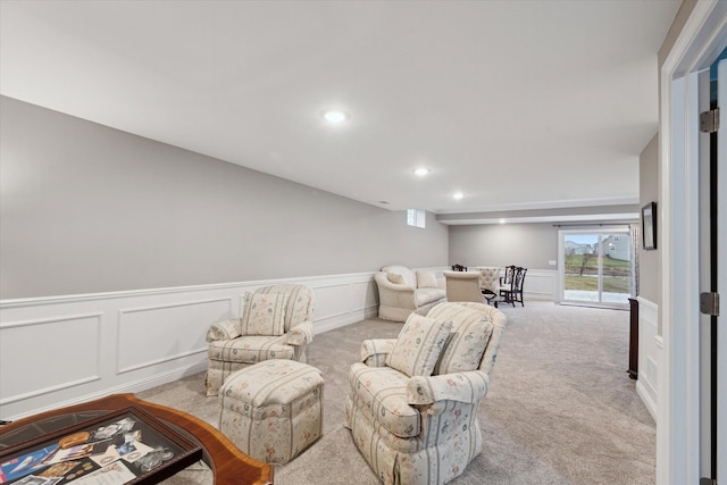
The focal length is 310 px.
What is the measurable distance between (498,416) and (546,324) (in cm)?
409

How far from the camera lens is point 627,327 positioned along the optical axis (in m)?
5.58

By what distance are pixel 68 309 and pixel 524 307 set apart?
8.18 metres

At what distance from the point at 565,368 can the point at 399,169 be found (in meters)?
3.08

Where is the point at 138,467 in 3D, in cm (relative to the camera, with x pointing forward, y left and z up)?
(114, 83, -83)

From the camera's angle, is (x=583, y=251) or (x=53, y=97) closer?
(x=53, y=97)

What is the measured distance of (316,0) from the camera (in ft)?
4.30

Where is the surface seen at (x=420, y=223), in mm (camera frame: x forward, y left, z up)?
(8500, -1575, 530)

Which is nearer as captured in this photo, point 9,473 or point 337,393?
point 9,473

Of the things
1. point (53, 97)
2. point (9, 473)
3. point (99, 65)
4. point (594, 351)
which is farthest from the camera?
point (594, 351)

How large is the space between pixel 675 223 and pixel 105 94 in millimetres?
3396

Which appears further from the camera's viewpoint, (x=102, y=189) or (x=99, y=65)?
(x=102, y=189)

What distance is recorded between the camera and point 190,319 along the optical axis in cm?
328

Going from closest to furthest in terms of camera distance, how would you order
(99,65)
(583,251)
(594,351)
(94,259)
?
(99,65)
(94,259)
(594,351)
(583,251)

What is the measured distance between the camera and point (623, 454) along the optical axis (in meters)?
2.06

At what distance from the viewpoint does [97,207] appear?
8.70ft

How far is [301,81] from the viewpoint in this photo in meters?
1.92

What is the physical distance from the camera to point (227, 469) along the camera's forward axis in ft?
3.79

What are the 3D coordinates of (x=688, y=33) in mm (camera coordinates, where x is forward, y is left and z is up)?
(1204, -1266, 813)

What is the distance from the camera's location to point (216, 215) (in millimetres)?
3561

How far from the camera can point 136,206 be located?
114 inches

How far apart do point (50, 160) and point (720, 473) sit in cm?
440

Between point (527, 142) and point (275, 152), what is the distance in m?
2.54
